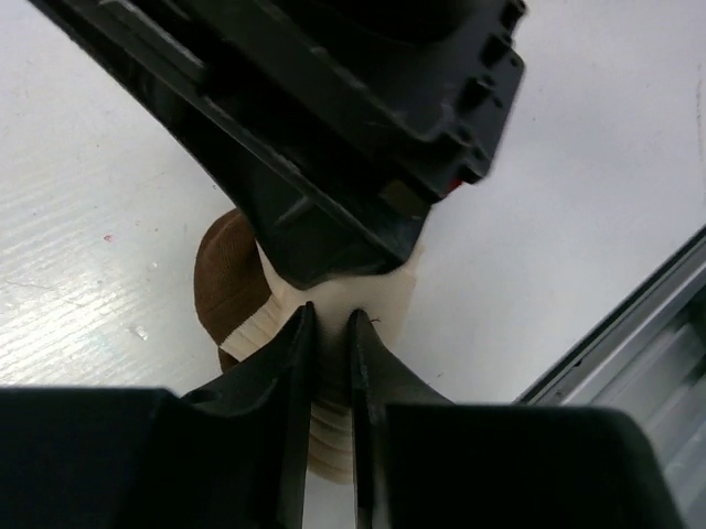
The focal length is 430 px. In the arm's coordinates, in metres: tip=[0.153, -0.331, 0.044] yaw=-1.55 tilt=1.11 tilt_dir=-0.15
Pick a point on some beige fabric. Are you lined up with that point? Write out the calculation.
Beige fabric: pixel (383, 297)
Spot straight below the gripper: (334, 318)
Error right in the picture ~ 0.014 m
Error up in the picture ~ 0.008 m
Picture right, in the arm's axes = (cos(yaw), sin(yaw)) = (cos(-1.55), sin(-1.55)) = (0.021, -1.000)
Picture up, in the arm's axes = (-sin(yaw), cos(yaw)) = (1.000, 0.021)
Move = error right * picture right + error up * picture up = 0.014 * (0.021, -1.000) + 0.008 * (1.000, 0.021) = (0.008, -0.014) m
New position = tip + move = (0.153, -0.331) + (0.008, -0.014) = (0.161, -0.345) m
Length of the move = sqrt(0.008**2 + (-0.014)**2) = 0.016 m
Lined up (within 0.02 m)? 0.016 < 0.02, so yes
